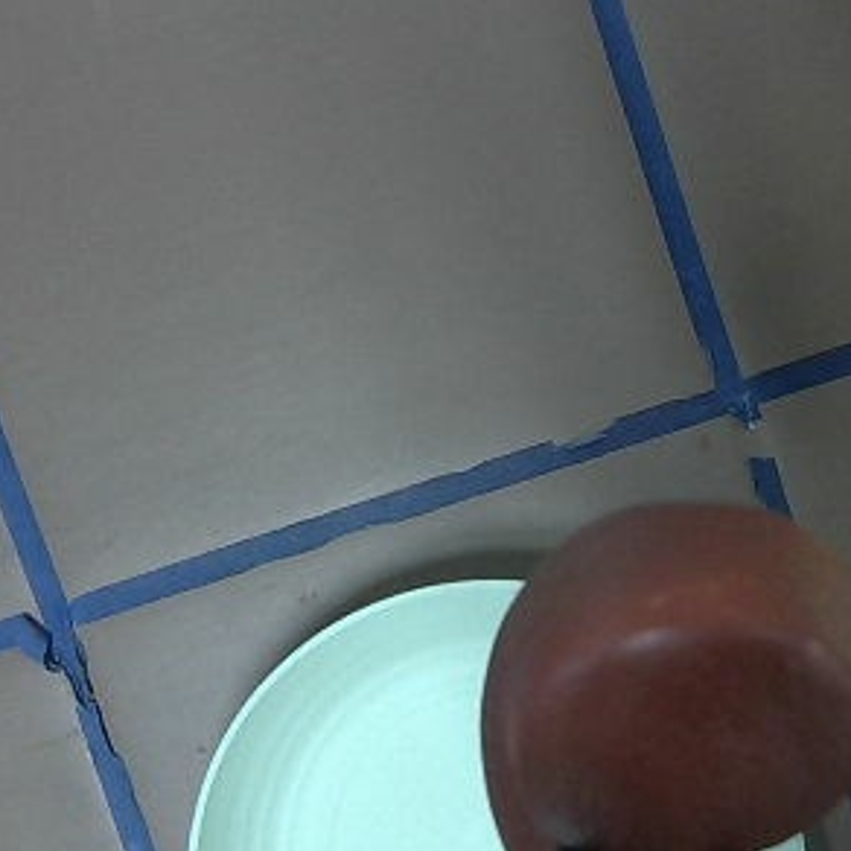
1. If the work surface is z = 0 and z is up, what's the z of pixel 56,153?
0.000 meters
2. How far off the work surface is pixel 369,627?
0.021 meters
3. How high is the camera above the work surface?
0.451 meters
